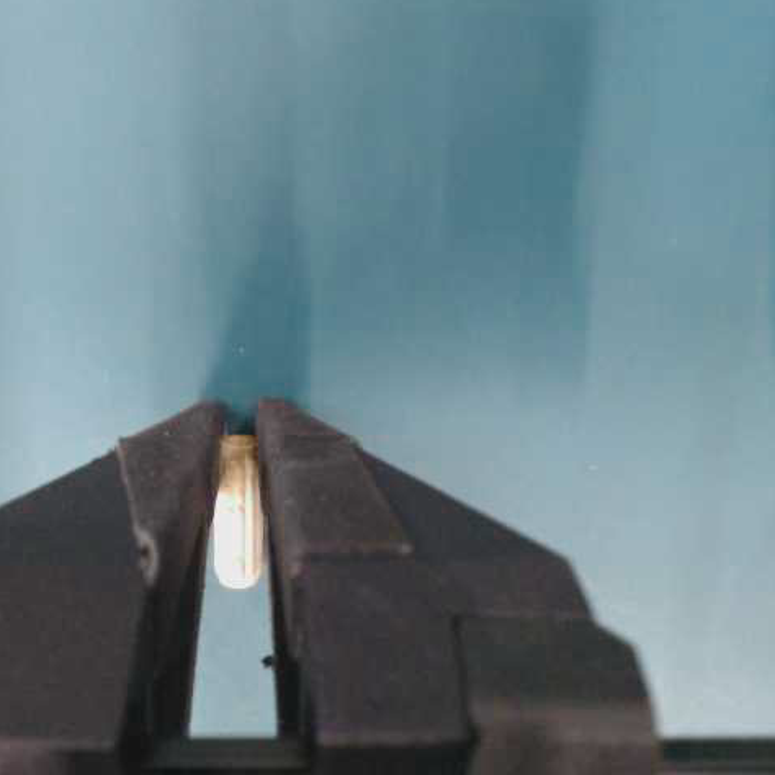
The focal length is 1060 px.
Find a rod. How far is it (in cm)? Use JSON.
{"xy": [237, 520], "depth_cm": 16.5}
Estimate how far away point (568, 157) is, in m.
0.158
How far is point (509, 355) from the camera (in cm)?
16.7
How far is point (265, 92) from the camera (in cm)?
15.8
